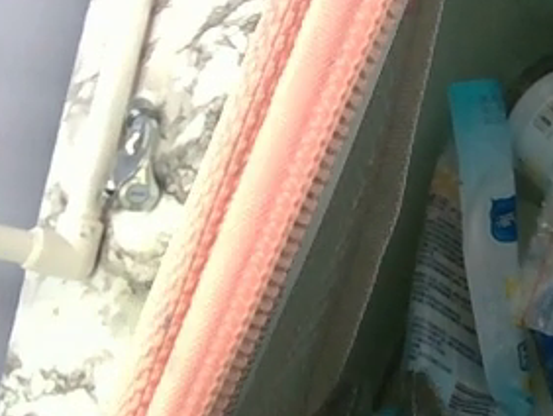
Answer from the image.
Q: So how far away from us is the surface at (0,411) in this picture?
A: 0.710m
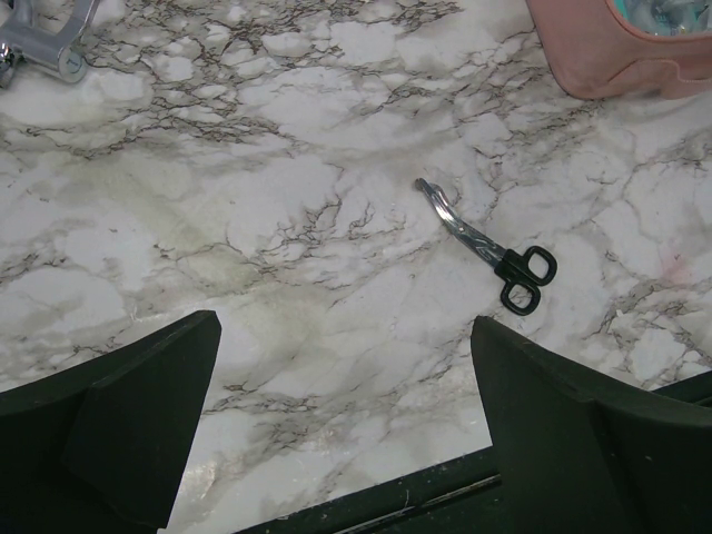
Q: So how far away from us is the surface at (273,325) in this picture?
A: 0.338m
